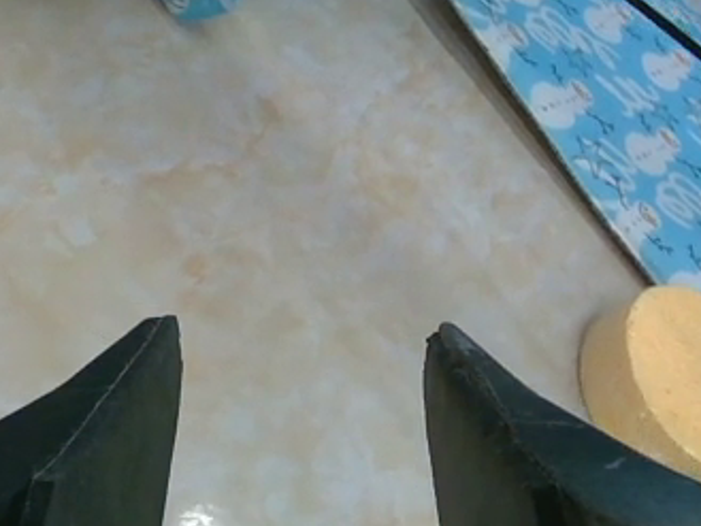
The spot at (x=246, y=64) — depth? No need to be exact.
46 cm
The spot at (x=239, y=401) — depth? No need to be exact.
36 cm
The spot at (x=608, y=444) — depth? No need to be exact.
9 cm
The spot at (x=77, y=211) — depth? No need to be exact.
37 cm
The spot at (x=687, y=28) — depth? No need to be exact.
68 cm
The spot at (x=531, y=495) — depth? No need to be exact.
8 cm
